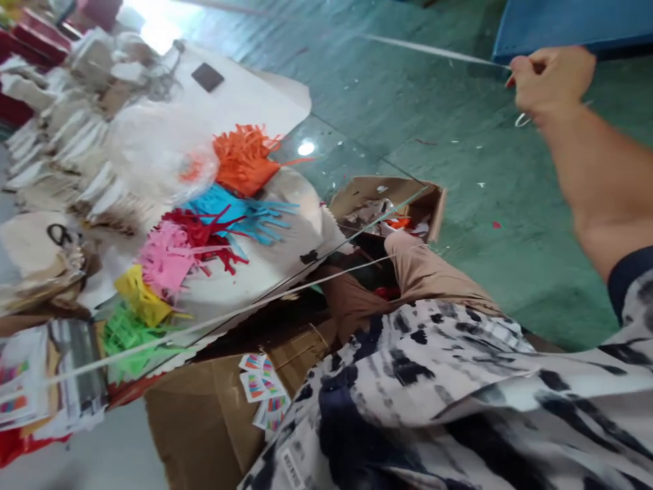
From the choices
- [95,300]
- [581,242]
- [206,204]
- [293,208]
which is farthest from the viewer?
[95,300]

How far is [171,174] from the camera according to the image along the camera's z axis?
57.1 centimetres

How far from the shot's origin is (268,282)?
47.5 centimetres

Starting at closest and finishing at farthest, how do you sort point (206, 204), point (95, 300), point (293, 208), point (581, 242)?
point (581, 242), point (293, 208), point (206, 204), point (95, 300)

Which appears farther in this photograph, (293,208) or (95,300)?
(95,300)

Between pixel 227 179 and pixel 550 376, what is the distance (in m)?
0.64

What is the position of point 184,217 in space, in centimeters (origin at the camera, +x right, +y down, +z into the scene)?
(-36.4, -9.4, 56.2)

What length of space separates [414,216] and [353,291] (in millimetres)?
768

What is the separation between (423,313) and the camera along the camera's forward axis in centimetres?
47.1

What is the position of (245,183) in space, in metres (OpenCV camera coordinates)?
(-0.195, -0.197, 0.523)

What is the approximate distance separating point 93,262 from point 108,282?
0.398 ft

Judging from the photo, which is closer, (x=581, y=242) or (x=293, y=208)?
(x=581, y=242)

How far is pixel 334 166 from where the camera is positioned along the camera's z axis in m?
1.40

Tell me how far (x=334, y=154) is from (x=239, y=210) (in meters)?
1.17

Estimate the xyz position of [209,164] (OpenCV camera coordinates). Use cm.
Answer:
(-27.8, -25.3, 52.0)

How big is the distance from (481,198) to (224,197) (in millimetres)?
1195

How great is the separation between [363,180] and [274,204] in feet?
2.04

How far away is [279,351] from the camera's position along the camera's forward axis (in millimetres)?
588

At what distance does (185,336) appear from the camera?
54.2 centimetres

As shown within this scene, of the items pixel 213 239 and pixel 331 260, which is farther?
pixel 331 260

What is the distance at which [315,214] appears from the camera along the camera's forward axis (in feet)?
1.74

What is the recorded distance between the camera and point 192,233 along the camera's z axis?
1.711 feet

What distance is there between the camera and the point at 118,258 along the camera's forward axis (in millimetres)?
765
